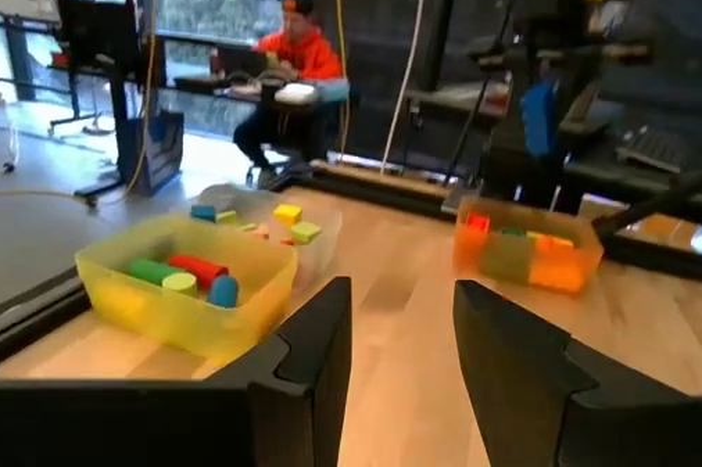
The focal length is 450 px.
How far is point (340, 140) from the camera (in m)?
2.785
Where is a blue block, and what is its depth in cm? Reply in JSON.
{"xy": [203, 211], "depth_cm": 54.8}
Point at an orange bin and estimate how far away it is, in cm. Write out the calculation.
Position in the image: (530, 245)
Opposite edges: (456, 233), (600, 258)
Size in the image = √((600 - 456)² + (258 - 233)²) = 146 px
Actual size ≈ 17.9 cm
Depth = focal length · actual size / size in the image = 450 · 17.9 / 146 = 55.2 cm
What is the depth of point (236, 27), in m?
3.572
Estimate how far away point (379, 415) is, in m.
0.369
